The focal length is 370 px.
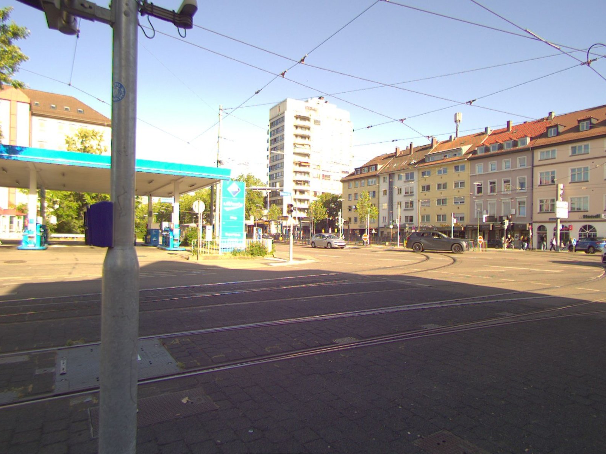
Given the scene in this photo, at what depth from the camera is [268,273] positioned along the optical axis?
11.9 metres

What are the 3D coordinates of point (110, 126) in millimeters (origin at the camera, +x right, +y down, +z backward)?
(-816, -407, -1538)

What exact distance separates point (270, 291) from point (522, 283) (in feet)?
23.6

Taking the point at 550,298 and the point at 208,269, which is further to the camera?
the point at 208,269

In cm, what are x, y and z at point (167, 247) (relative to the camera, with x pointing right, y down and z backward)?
(-893, 135, -2415)

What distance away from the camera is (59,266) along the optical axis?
13.3 metres

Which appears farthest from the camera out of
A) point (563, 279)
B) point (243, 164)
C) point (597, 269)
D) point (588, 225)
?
point (588, 225)

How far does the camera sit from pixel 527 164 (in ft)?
187

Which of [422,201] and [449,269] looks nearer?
[449,269]

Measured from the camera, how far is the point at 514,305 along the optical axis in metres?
7.30

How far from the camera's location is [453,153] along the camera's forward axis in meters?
67.9

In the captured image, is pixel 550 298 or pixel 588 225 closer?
pixel 550 298

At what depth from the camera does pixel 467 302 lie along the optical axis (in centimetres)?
757

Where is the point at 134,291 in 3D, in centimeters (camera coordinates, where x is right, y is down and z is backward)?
(-365, 133, -786)

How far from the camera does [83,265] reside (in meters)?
13.9

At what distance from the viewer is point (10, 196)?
46.3m

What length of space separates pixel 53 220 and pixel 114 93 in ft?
190

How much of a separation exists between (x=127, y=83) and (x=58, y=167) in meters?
24.2

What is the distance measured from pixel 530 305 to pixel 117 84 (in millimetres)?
8059

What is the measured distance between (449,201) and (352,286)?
210 ft

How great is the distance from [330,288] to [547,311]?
164 inches

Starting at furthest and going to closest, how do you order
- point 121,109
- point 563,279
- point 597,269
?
1. point 597,269
2. point 563,279
3. point 121,109

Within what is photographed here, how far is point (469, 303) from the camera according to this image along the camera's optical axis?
7281mm
